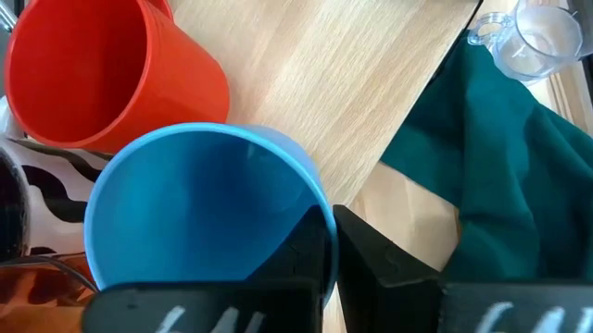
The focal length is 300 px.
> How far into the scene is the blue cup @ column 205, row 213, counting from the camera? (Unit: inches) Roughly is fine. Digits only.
6
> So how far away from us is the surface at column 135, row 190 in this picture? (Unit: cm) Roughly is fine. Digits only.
10
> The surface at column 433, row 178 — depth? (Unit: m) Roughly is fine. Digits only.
0.32
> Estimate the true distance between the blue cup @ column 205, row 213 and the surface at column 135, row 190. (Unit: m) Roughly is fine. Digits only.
0.04
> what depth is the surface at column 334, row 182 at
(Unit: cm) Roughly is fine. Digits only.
20
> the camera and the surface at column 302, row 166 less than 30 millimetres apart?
no
